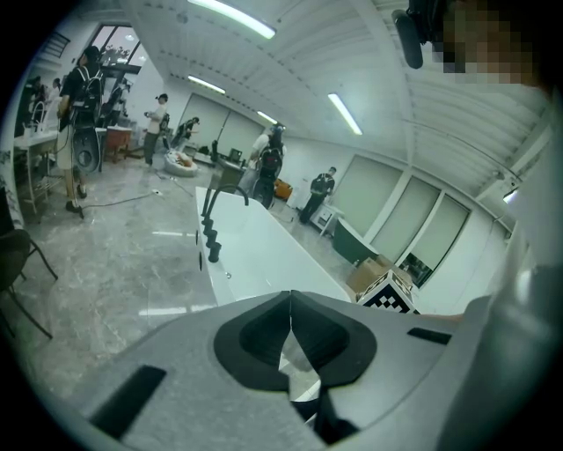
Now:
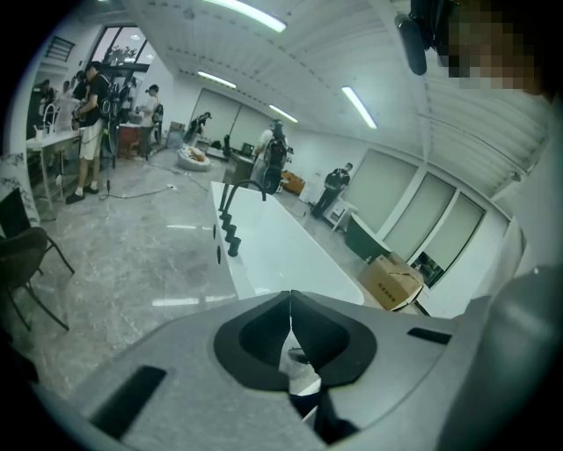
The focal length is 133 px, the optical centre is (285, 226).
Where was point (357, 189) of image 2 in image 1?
[343, 194]
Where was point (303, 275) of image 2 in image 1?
[289, 280]
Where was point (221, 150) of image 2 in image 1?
[208, 155]
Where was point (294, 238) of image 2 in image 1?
[279, 243]
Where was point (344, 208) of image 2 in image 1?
[331, 213]
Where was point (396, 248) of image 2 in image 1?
[383, 251]
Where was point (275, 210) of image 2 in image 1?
[261, 215]
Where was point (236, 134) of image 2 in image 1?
[224, 139]
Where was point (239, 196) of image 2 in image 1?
[221, 201]
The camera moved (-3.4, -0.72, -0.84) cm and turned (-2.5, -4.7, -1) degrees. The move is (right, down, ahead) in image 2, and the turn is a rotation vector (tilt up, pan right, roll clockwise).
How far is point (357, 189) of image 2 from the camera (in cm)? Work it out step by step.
In image 1: (343, 194)
Lens distortion: too large to triangulate
Depth by eye ≈ 353.6 cm
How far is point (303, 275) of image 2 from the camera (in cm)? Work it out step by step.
In image 1: (289, 280)
Lens distortion: small
With the camera's turn undone = (289, 280) rotated by (2.5, 4.7, 1) degrees = (299, 274)
Parallax in x = 299 − 303 = -4 px, too small to triangulate
Depth by eye ≈ 105.4 cm
